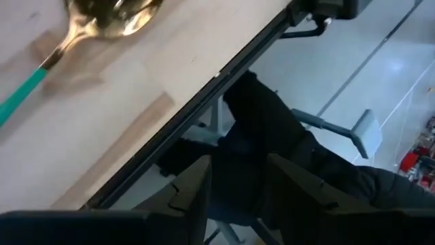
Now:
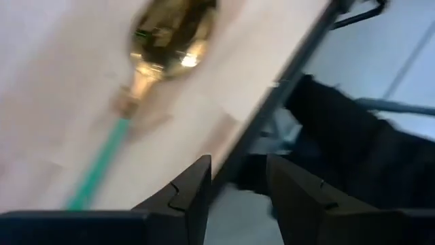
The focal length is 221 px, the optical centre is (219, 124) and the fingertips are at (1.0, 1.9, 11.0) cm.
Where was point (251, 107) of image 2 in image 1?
[191, 91]
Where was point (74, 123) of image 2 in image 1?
out of view
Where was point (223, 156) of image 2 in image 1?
[156, 134]
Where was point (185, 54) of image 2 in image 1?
[128, 19]
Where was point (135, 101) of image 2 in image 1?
[60, 53]
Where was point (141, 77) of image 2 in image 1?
[74, 30]
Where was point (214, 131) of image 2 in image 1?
[149, 106]
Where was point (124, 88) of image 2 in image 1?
[53, 38]
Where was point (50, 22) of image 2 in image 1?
out of view
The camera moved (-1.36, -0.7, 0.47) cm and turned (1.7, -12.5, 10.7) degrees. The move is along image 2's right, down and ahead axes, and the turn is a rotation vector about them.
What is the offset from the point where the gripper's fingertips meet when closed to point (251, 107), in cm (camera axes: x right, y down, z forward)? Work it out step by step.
Same point in image 1: (191, 91)
Lens distortion: small
Without the rotation = (191, 91) rotated by (-1.7, 12.5, -10.7) degrees = (234, 99)
Shift in x = 234 − 251 = -17 px
Pixels from centre = 234 − 219 = 15 px
Depth = (focal length × move right − pixels from centre × move ahead) ÷ shift = (221 × (-1.36) − 15 × 0.47) ÷ (-17) = (-300.56 − 7.05) ÷ (-17) = -307.61 ÷ (-17) = 18.1 cm
Right of the camera = (x − centre x) × depth ÷ focal length = (251 − 219) × 18.1 ÷ 221 = 2.6 cm
Down from the camera = (y − centre y) × depth ÷ focal length = (107 − 124) × 18.1 ÷ 221 = -1.4 cm
Offset = (right, down, depth) − fingertips = (2.6, -1.4, 18.1) − (1.0, 1.9, 11.0) = (1.6, -3.3, 7.1) cm
Between the fingers? no
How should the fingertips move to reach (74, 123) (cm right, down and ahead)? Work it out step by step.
Same point in image 1: out of view, so can't triangulate
Depth by eye ≈ 12.6 cm
Right of the camera = (x − centre x) × depth ÷ focal length = (74 − 219) × 12.6 ÷ 221 = -8.3 cm
Down from the camera = (y − centre y) × depth ÷ focal length = (123 − 124) × 12.6 ÷ 221 = -0.1 cm
Offset = (right, down, depth) − fingertips = (-8.3, -0.1, 12.6) − (1.0, 1.9, 11.0) = (-9.3, -2.0, 1.6) cm
Between the fingers? no
